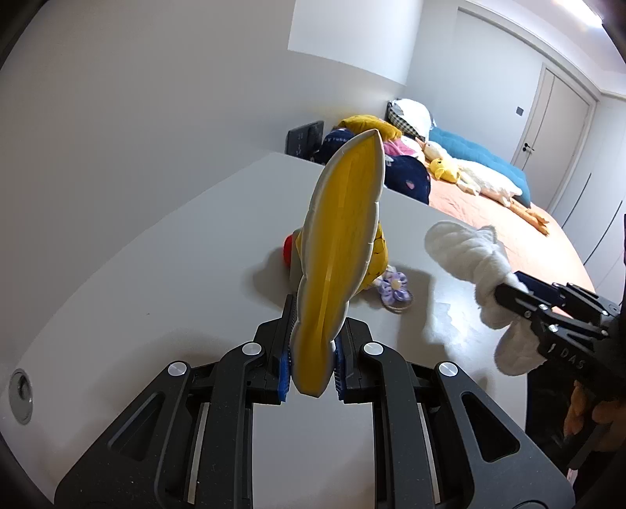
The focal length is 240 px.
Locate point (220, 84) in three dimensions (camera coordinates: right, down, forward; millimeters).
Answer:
(-127, -223, 253)

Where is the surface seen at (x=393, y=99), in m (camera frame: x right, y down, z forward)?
(0.638, -1.222, 1.611)

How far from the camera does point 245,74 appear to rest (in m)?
0.28

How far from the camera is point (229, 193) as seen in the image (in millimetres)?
334

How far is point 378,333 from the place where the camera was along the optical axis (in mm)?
205

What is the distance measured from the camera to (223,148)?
12.90 inches

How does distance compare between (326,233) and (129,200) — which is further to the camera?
(129,200)

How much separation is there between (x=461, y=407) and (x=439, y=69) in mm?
3030

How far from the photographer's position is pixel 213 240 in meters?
0.26

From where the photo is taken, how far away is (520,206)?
1.24 meters

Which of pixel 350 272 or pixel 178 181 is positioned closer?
pixel 350 272

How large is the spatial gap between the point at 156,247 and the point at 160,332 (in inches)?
4.43

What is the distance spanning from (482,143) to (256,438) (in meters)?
3.13

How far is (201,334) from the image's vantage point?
0.584ft

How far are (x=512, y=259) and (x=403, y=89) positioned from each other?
80.88 inches

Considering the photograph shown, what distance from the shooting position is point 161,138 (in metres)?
0.22

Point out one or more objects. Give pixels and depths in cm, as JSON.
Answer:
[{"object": "grey worktop", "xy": [157, 266], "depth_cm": 21.8}, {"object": "flat yellow packet", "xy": [340, 251], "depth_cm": 7.5}]

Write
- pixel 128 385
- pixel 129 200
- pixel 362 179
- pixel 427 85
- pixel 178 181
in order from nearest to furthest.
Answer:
pixel 362 179, pixel 128 385, pixel 129 200, pixel 178 181, pixel 427 85
